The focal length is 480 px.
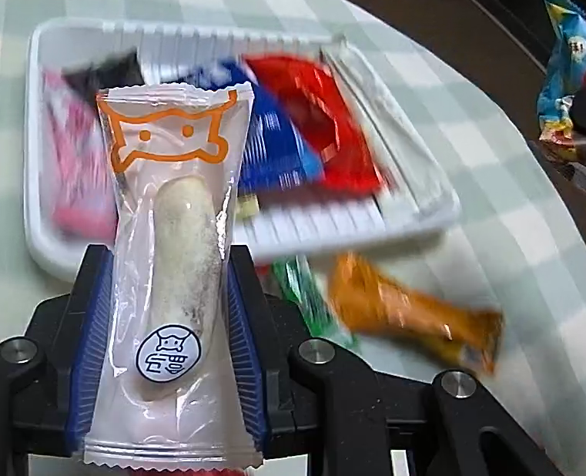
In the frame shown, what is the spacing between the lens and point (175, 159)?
0.431 ft

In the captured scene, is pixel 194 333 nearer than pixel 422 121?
Yes

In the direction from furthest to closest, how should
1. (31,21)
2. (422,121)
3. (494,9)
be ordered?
(494,9)
(422,121)
(31,21)

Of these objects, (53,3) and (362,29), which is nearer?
(53,3)

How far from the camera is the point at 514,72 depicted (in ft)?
7.014

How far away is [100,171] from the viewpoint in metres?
0.254

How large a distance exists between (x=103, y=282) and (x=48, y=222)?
0.147 m

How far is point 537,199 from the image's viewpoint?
43.9 cm

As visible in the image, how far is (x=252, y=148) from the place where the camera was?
295mm

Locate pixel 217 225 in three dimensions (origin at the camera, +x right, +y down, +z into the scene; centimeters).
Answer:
(-2.0, -0.3, 12.7)

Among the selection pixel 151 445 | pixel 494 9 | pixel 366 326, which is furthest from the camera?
pixel 494 9

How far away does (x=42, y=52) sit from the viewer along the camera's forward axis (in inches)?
11.48

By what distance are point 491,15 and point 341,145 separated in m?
2.842

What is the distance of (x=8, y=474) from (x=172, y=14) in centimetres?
42.5

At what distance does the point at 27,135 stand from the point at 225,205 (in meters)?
0.176

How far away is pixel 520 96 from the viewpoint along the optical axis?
6.537 ft

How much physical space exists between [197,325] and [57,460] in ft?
0.435

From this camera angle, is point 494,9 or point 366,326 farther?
point 494,9

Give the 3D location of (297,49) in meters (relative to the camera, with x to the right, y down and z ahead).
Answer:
(0.009, -0.167, 0.405)

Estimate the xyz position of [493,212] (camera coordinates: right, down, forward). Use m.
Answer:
(0.184, -0.014, 0.404)

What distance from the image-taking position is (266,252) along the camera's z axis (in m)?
0.267

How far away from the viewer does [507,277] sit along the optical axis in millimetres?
364
